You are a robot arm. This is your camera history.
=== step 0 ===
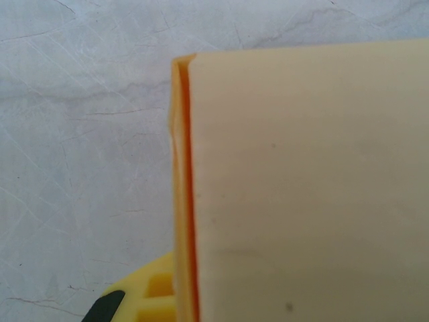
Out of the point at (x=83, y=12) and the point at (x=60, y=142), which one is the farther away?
the point at (x=83, y=12)
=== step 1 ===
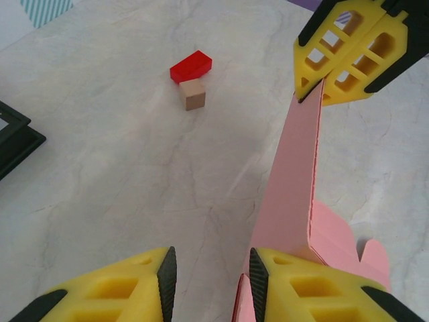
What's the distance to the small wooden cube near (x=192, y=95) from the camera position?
37.0 centimetres
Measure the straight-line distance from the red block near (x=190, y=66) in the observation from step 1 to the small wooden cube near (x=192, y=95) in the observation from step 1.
6.3 centimetres
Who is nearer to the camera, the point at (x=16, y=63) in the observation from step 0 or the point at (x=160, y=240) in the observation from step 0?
the point at (x=160, y=240) in the observation from step 0
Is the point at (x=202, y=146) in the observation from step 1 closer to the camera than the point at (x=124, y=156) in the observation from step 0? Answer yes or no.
no
